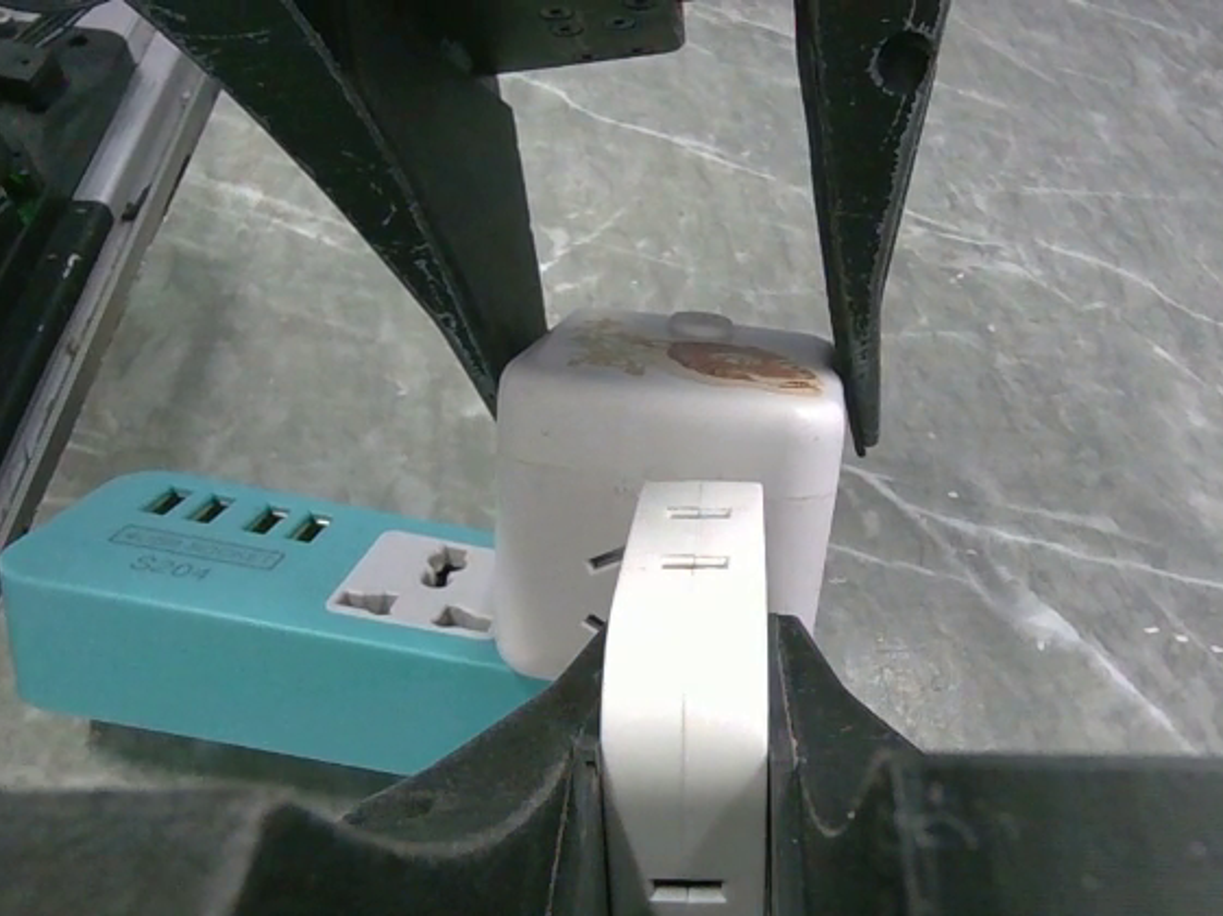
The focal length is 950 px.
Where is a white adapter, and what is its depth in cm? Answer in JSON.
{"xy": [646, 398], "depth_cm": 14.9}
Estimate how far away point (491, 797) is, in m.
0.08
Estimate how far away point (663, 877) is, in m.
0.10
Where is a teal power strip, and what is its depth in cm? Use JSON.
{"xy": [260, 620], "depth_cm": 17.8}
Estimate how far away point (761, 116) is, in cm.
38.3
